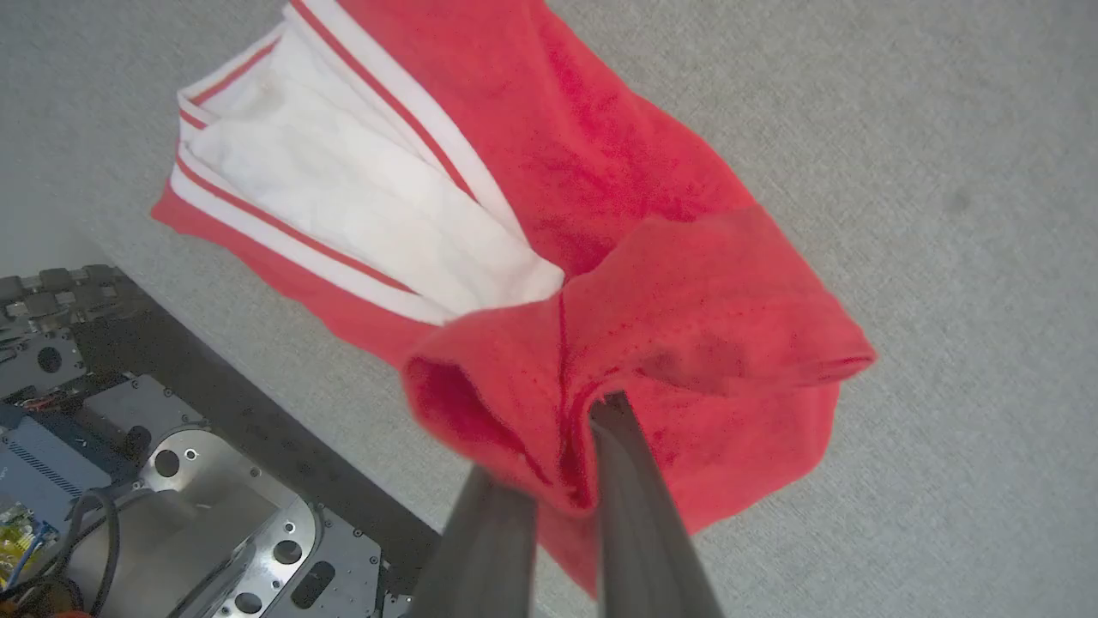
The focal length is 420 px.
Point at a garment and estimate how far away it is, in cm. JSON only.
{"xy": [432, 170], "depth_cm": 16.2}
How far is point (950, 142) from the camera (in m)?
0.18
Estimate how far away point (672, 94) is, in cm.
16.7
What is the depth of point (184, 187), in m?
0.16
